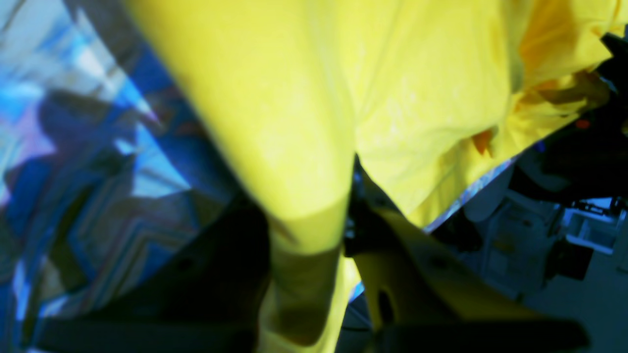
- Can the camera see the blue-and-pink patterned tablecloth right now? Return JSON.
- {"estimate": true}
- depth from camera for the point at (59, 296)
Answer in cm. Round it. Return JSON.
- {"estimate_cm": 8}
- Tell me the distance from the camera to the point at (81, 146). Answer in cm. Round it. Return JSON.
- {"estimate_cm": 8}
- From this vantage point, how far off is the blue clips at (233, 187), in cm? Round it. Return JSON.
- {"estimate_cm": null}
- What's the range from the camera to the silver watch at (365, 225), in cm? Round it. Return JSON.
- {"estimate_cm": null}
